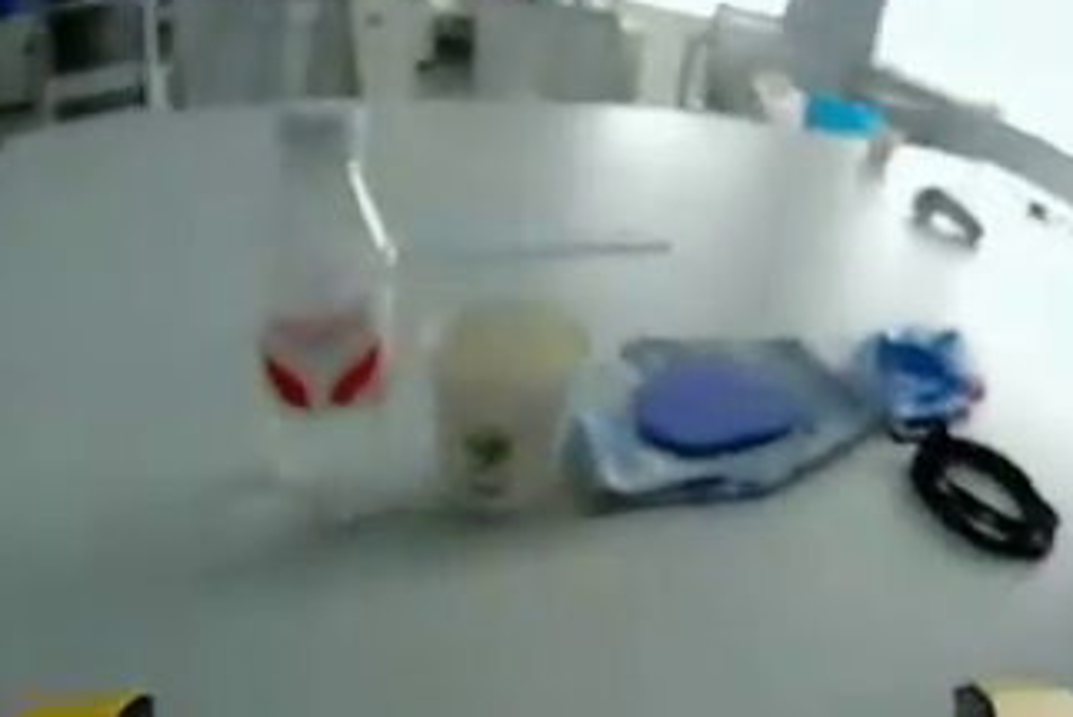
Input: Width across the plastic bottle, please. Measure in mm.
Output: About 48 mm
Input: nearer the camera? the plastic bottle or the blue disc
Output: The plastic bottle
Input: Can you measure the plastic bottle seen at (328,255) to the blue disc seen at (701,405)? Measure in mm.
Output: About 240 mm
